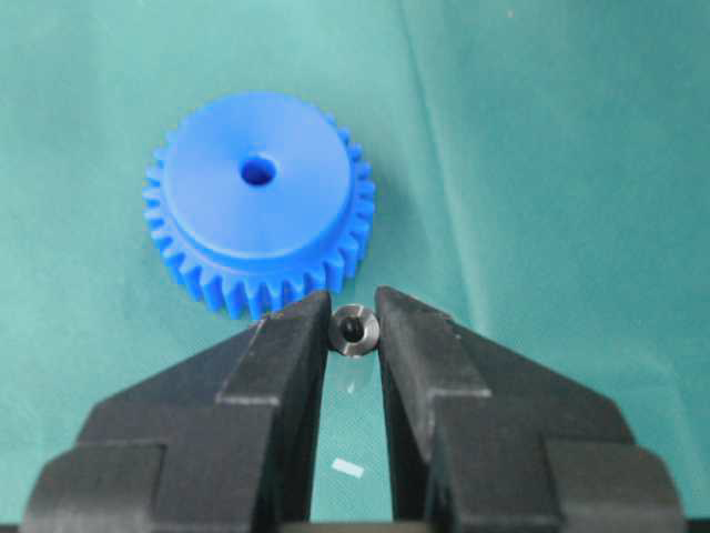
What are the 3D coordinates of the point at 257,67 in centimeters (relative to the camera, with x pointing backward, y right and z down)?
(-33.9, -4.3, -9.8)

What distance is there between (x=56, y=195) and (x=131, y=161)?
3.5cm

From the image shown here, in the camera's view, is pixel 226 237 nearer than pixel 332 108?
Yes

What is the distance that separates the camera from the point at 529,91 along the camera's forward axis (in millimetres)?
336

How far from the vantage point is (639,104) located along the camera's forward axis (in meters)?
0.331

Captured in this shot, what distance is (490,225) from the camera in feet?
1.021

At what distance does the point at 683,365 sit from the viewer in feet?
0.938

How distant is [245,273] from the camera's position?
240 millimetres

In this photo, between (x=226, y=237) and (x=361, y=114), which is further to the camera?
(x=361, y=114)

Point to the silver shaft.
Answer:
(353, 329)

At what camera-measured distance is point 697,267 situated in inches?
11.94

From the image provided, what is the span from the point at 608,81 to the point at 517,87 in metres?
0.042

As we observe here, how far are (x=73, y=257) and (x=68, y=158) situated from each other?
5.1 cm

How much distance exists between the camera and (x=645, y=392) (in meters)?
0.282

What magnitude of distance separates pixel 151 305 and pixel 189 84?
11.1 cm

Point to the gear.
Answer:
(261, 200)

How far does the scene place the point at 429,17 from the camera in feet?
1.145

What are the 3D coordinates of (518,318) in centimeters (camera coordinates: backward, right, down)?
(-29.2, 6.8, 1.7)
